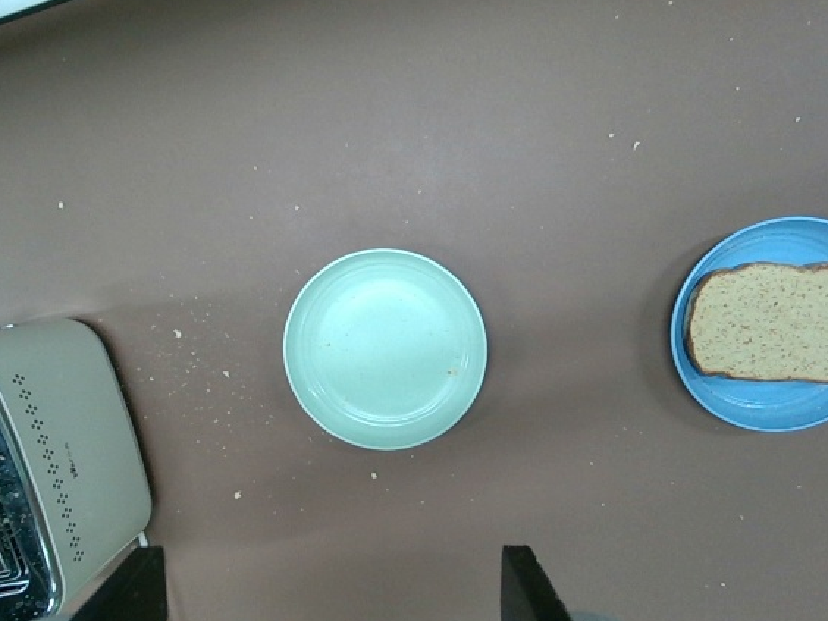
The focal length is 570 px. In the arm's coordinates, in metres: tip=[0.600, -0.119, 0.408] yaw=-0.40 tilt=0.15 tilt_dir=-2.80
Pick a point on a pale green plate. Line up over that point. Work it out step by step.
Pale green plate: pixel (385, 347)
Where the gripper would land: (406, 328)
Offset right in the image ≈ -0.021 m
Offset up in the image ≈ -0.019 m
Image right, in the arm's axes = (cos(yaw), sin(yaw)) = (cos(-0.40), sin(-0.40)) = (0.921, -0.389)
Image up, in the arm's axes = (-sin(yaw), cos(yaw)) = (0.389, 0.921)
Move = offset right × image right + offset up × image up = -0.021 × (0.921, -0.389) + (-0.019) × (0.389, 0.921) = (-0.027, -0.009) m
Goal = tip + move = (0.600, -0.119) + (-0.027, -0.009) = (0.573, -0.128) m
Distance to move = √((-0.027)² + (-0.009)²) = 0.028 m
Lined up before the move (within 0.02 m)? 0.028 ≥ 0.02, so no
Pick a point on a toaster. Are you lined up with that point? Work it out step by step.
Toaster: pixel (12, 416)
Where the gripper would land: (406, 328)
Offset right in the image ≈ -0.297 m
Offset up in the image ≈ -0.041 m
Image right, in the arm's axes = (cos(yaw), sin(yaw)) = (cos(-0.40), sin(-0.40)) = (0.921, -0.389)
Image up, in the arm's axes = (-sin(yaw), cos(yaw)) = (0.389, 0.921)
Move = offset right × image right + offset up × image up = -0.297 × (0.921, -0.389) + (-0.041) × (0.389, 0.921) = (-0.289, 0.078) m
Goal = tip + move = (0.600, -0.119) + (-0.289, 0.078) = (0.311, -0.041) m
Distance to move = √((-0.289)² + 0.078²) = 0.299 m
Lined up (within 0.02 m)? 0.299 ≥ 0.02, so no
